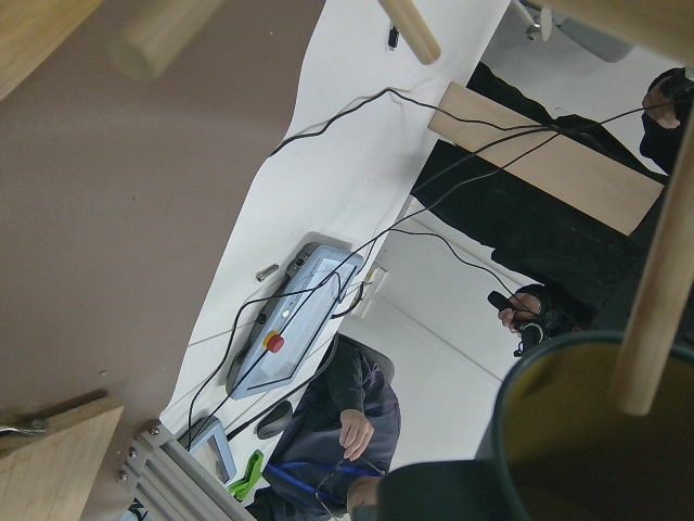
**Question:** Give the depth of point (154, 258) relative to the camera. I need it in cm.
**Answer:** 36.2

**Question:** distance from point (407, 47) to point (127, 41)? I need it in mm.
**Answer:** 687

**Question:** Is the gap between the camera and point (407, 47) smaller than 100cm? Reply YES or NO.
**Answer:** YES

